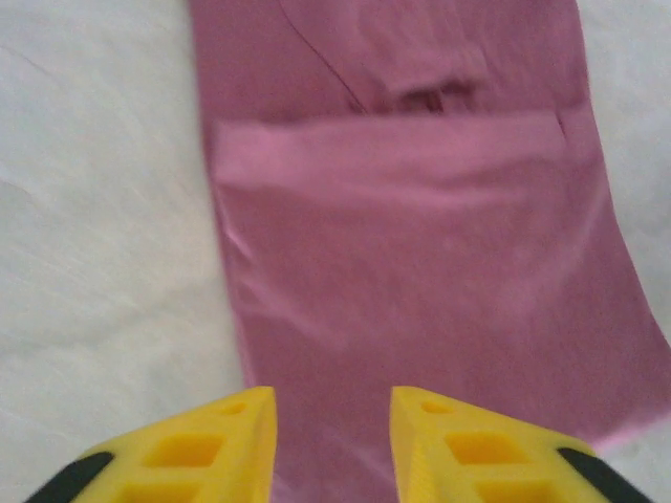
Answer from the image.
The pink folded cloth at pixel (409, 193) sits 22.4 centimeters from the camera.
